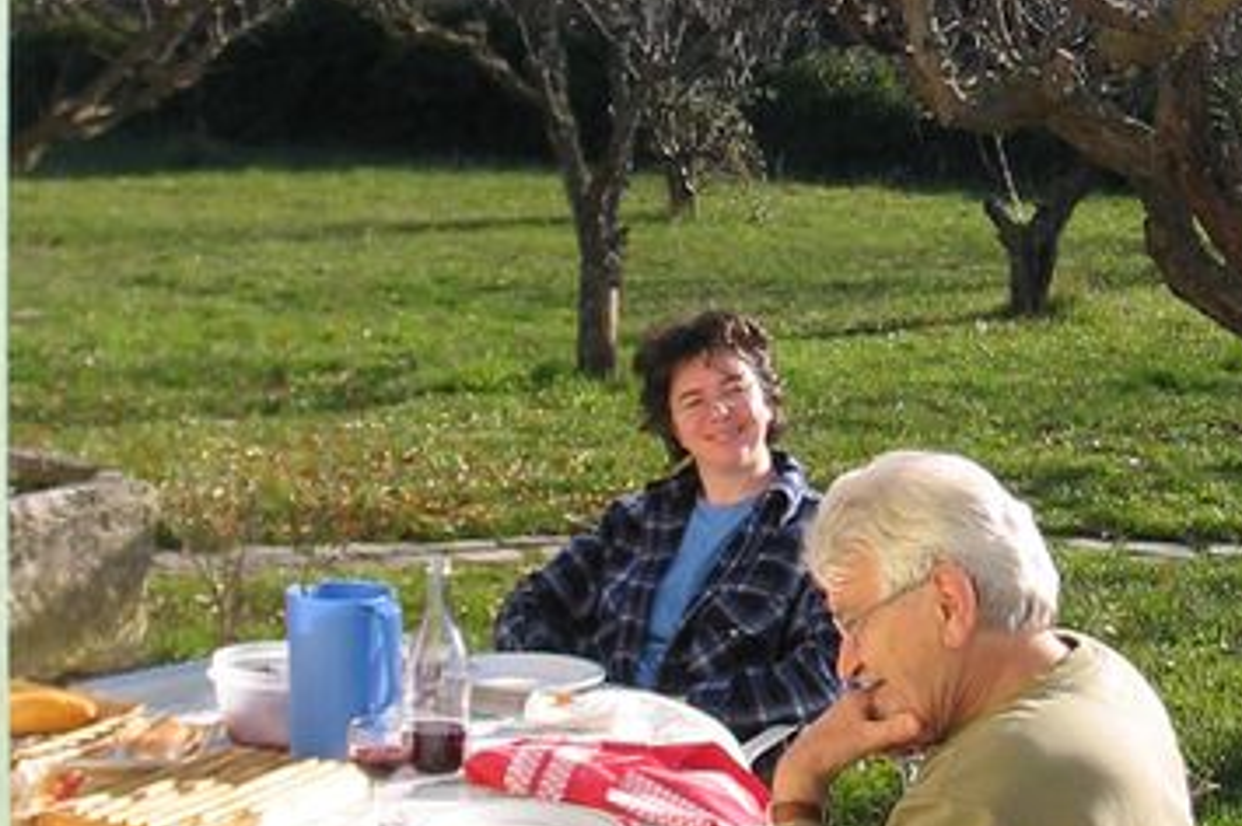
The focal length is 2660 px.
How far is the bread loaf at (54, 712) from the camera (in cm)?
373.8
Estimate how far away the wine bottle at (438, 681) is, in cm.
365.0
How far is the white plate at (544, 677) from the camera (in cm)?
420.3
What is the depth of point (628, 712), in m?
3.949
